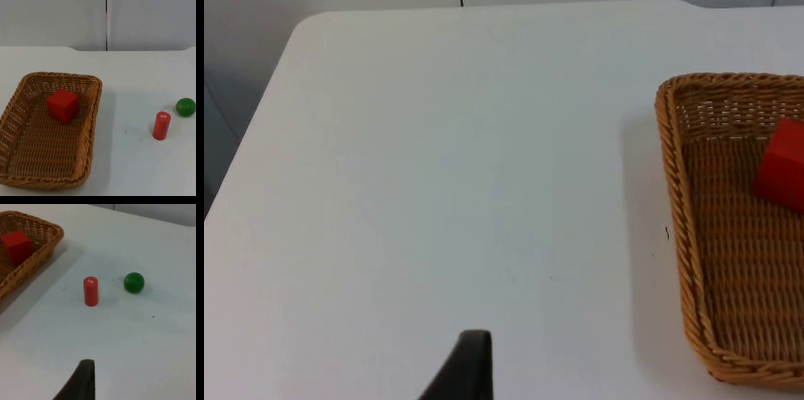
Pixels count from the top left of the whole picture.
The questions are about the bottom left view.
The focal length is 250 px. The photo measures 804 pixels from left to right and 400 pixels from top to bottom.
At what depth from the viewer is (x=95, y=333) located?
18.38 inches

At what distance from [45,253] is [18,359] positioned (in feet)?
0.82

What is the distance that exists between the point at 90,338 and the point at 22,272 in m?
0.20

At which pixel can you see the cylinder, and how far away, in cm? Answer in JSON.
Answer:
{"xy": [91, 291], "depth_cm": 47.9}

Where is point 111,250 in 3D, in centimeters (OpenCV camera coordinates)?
(3.4, -13.2, 64.0)

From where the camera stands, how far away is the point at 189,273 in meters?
0.57

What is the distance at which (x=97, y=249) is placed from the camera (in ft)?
2.11

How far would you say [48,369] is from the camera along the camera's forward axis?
1.378 ft

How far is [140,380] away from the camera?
40.1cm

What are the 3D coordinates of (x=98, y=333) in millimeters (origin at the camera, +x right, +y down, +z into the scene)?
(1, 59, 467)

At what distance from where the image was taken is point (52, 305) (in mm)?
517

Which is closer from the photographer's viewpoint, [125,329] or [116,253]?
[125,329]

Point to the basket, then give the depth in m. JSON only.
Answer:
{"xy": [36, 255], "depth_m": 0.536}

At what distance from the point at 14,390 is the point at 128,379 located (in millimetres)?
180

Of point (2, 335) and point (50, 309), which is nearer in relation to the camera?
point (2, 335)

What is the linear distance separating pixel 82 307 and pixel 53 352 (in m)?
0.11

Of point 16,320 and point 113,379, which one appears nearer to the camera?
point 113,379

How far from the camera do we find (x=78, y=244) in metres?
0.66

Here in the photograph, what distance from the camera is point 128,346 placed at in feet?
1.46
